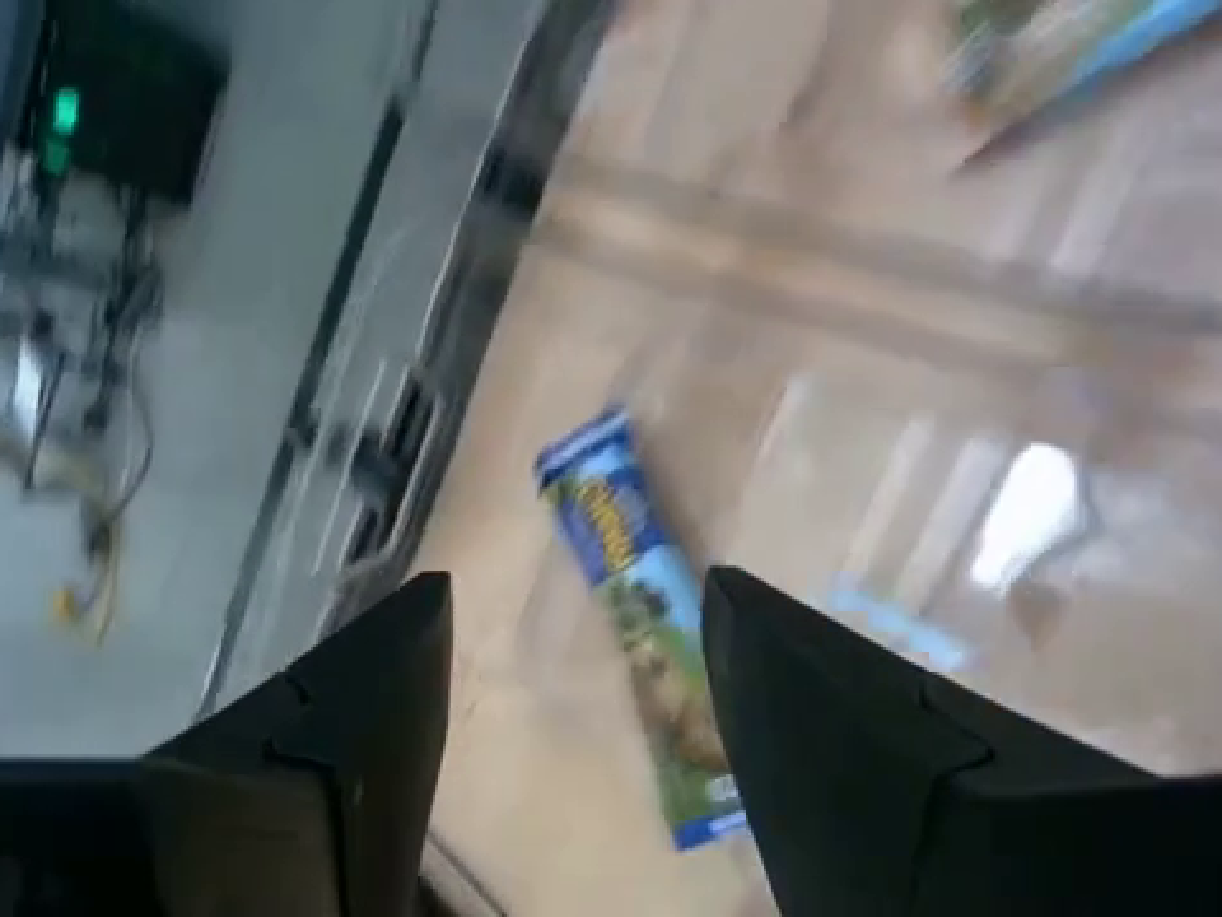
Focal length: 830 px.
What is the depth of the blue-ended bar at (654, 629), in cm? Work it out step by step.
True size ≈ 13.9 cm
Endpoints: (578, 430), (732, 832)
Size in the image = √((732 − 578)² + (832 − 430)²) = 430 px
Depth = focal length × true size / size in the image = 830 × 13.9 / 430 = 26.8 cm
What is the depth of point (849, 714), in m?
0.07
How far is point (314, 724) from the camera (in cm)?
6.5
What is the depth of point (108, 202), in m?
2.65
